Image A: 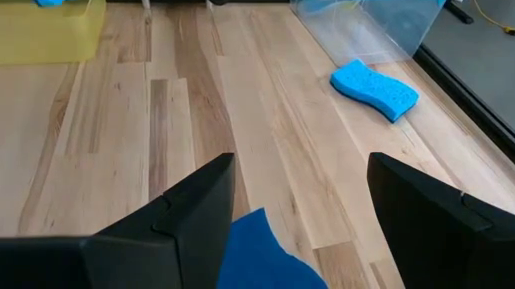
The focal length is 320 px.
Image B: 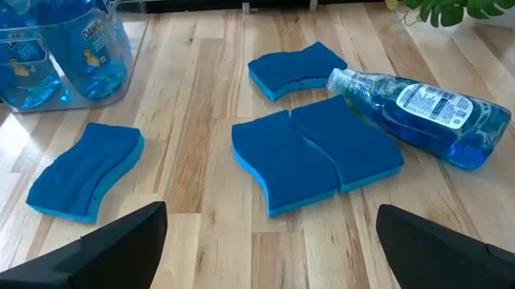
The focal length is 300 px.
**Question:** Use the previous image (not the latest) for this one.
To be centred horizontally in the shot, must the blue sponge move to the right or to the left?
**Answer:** left

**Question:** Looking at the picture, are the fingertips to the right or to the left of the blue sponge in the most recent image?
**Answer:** right

